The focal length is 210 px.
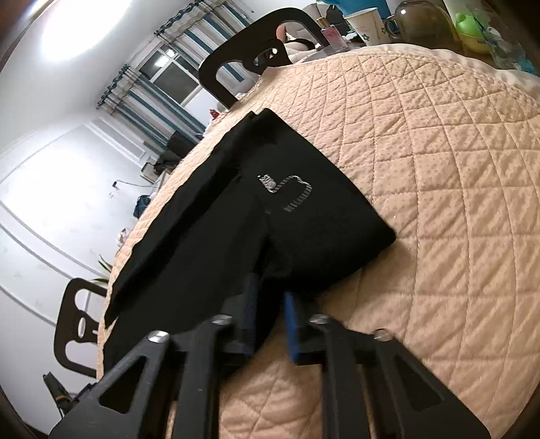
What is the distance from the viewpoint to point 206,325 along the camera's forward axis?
0.071 metres

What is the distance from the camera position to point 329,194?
132 millimetres

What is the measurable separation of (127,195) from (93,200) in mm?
591

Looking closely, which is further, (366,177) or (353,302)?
(366,177)

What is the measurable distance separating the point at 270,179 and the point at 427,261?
13.9cm

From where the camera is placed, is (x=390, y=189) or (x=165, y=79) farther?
(x=165, y=79)

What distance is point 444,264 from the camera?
76 mm

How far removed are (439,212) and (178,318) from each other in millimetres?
226

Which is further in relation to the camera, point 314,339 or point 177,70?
point 177,70

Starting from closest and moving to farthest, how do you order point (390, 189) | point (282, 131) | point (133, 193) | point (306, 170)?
point (390, 189), point (306, 170), point (282, 131), point (133, 193)

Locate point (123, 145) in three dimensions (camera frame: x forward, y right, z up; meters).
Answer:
(2.848, -2.604, 1.457)

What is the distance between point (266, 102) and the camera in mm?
358

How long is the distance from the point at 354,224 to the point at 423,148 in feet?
0.275

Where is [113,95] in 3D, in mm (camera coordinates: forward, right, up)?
(2592, -3047, 2578)

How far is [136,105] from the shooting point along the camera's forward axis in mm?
2964

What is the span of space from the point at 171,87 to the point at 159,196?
13.100 ft

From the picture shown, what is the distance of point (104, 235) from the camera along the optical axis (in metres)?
1.671

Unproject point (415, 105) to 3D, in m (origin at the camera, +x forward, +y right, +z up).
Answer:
(0.128, 0.133, 0.110)

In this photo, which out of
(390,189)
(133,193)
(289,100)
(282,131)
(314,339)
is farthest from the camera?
(133,193)

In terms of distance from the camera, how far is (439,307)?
0.225ft

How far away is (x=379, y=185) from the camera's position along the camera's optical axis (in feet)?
0.407

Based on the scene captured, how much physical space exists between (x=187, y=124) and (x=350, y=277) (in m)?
4.361

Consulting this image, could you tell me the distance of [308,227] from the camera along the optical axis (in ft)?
0.412
